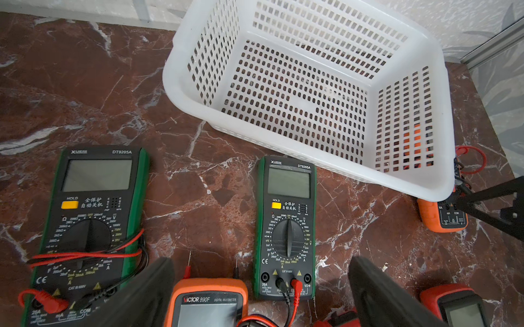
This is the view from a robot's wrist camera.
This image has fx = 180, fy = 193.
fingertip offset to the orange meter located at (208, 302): left 2.1 in, then down 4.6 in, then forward 1.7 in
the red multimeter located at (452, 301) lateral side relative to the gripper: right
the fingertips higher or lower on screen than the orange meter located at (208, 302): higher
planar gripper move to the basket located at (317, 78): right 4.3 in, then up 2.5 in
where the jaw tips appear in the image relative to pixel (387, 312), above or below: above
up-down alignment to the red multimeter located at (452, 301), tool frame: down 7.8 in
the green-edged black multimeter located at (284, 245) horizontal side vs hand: right
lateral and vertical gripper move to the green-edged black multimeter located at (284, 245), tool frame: right 1.2 in, then down 4.2 in
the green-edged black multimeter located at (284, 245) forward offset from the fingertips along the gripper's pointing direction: 4.0 in
